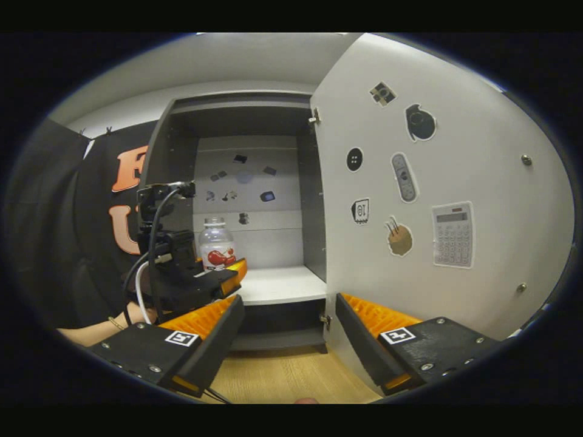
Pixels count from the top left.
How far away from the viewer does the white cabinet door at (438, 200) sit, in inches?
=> 5.0 inches.
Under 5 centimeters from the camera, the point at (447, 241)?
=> No.
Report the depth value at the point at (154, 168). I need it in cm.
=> 32.8 centimeters.
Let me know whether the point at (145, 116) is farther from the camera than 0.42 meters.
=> Yes.
